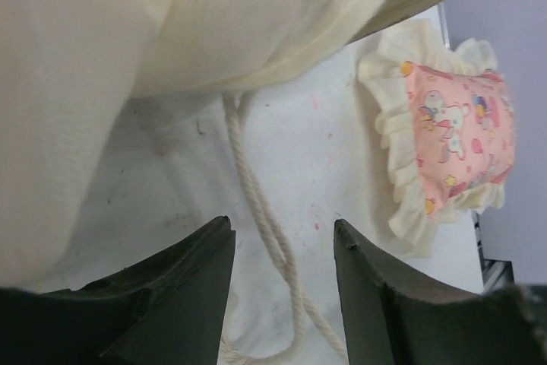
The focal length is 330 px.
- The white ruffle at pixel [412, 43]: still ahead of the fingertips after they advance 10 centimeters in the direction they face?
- Yes
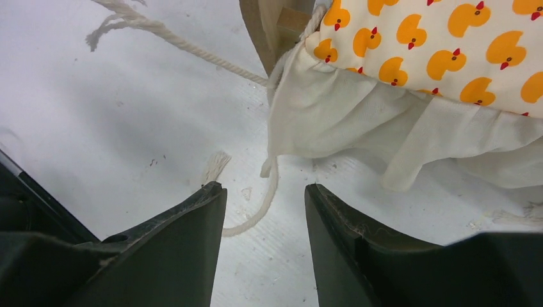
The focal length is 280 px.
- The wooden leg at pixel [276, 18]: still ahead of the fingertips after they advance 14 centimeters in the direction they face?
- No
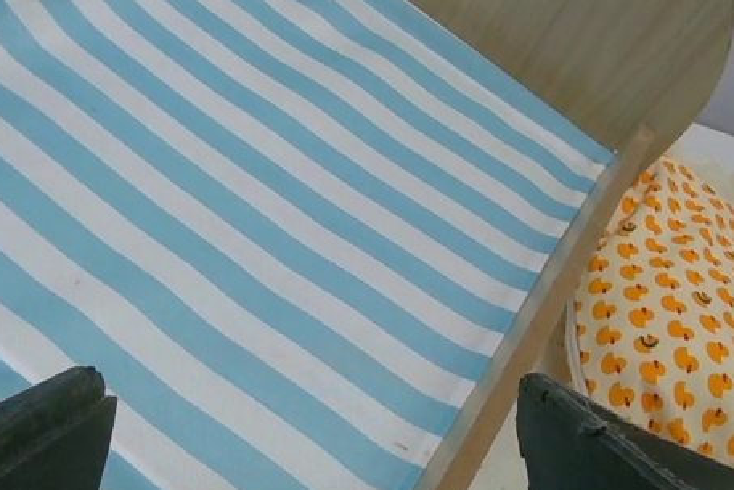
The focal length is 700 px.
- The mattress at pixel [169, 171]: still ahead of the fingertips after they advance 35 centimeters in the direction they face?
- No
